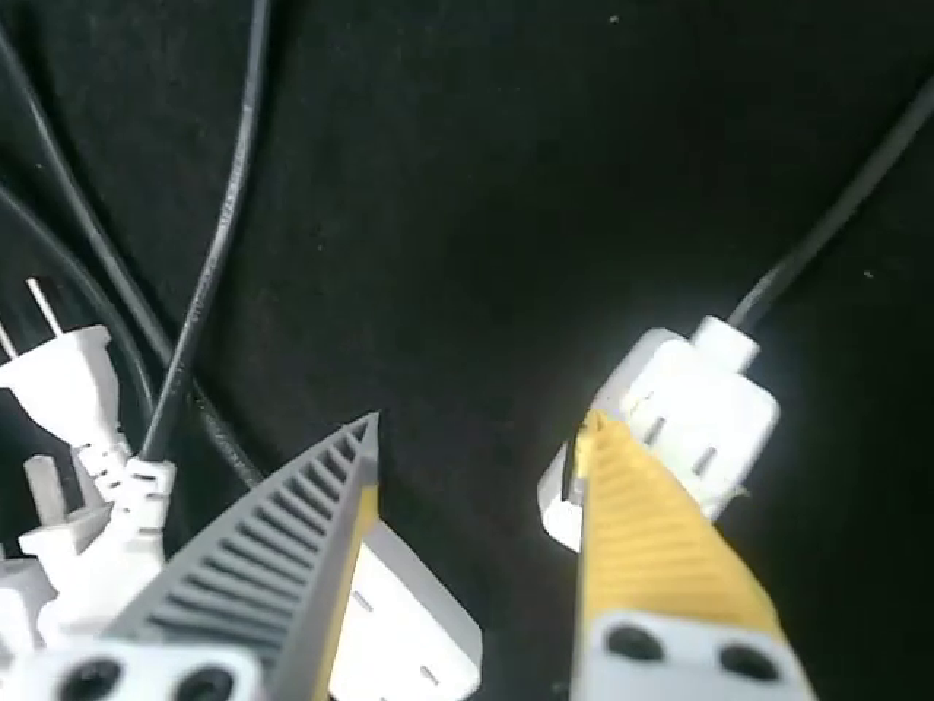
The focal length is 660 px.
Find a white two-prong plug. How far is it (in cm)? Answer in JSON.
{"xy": [63, 380], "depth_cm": 15.2}
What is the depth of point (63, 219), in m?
0.16
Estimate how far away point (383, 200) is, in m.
0.16
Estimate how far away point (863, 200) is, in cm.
14.8
